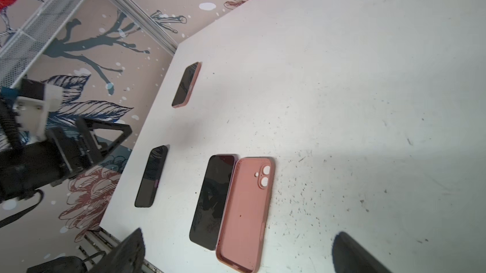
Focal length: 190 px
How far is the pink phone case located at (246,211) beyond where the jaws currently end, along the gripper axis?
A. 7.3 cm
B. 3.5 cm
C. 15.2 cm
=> C. 15.2 cm
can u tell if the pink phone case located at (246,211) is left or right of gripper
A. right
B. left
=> A. right
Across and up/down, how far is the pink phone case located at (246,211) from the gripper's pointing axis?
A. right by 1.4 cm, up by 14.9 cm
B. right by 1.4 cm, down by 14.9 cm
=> B. right by 1.4 cm, down by 14.9 cm
